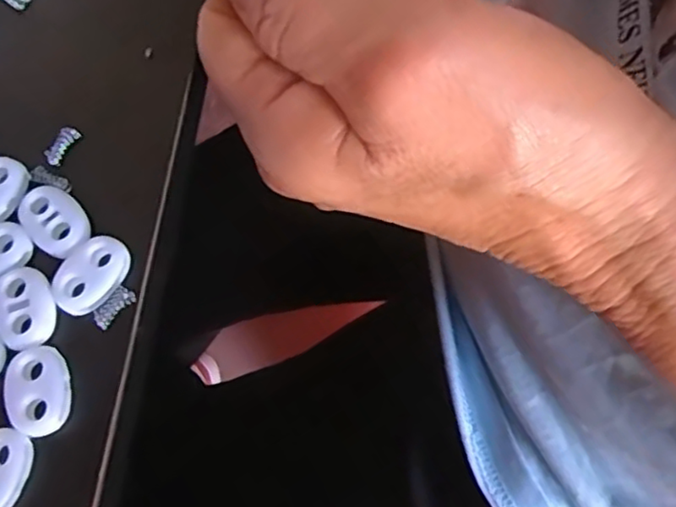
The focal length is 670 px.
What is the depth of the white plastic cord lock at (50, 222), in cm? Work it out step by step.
Endpoints: (30, 190), (76, 245)
True span: about 2.0 cm
Apparent span = sqrt((76 - 30)^2 + (245 - 190)^2) = 72 px
Distance from the camera = focal length * true span / apparent span = 670 * 2.0 / 72 = 18.6 cm
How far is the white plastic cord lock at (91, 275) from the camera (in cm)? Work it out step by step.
Endpoints: (121, 241), (59, 307)
True span: about 2.4 cm
Apparent span = sqrt((121 - 59)^2 + (307 - 241)^2) = 91 px
Distance from the camera = focal length * true span / apparent span = 670 * 2.4 / 91 = 17.7 cm
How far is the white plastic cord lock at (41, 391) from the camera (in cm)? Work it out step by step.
Endpoints: (37, 346), (37, 437)
True span: about 2.3 cm
Apparent span = 437 - 346 = 91 px
Distance from the camera = focal length * true span / apparent span = 670 * 2.3 / 91 = 16.9 cm
